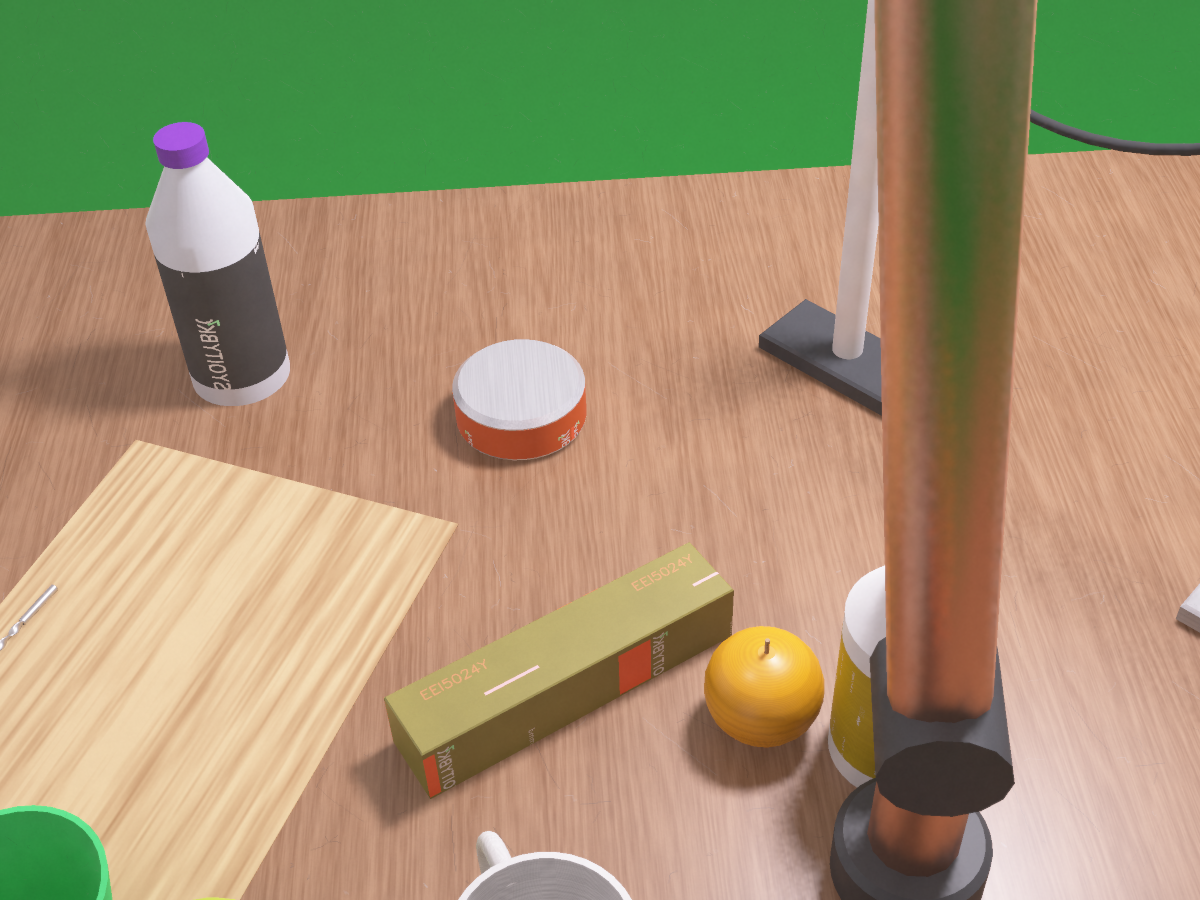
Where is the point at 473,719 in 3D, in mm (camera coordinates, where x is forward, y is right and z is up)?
(776, -65, -138)

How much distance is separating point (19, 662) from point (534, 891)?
36.3 cm

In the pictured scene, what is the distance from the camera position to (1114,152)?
1.187 m

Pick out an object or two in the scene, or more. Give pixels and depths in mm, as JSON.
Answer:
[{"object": "bottle", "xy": [214, 274], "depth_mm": 934}, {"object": "box", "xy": [559, 668], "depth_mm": 798}]

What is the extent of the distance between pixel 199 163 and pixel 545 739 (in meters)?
0.396

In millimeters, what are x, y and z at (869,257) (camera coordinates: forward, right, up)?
(945, 168, 120)

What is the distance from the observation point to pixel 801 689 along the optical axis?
774mm

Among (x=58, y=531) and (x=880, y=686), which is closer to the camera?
(x=880, y=686)

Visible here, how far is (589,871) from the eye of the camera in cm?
65.3

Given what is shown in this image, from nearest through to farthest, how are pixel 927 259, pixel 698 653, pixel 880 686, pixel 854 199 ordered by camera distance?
1. pixel 927 259
2. pixel 880 686
3. pixel 698 653
4. pixel 854 199

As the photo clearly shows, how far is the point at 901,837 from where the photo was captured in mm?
696

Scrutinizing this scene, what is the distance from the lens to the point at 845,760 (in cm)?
78.4

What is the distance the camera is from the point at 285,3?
2.796 meters

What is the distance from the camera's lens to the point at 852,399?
99.4 centimetres

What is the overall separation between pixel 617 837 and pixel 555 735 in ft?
0.232

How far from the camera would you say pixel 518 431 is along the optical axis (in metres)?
0.943

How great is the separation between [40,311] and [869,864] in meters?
0.708
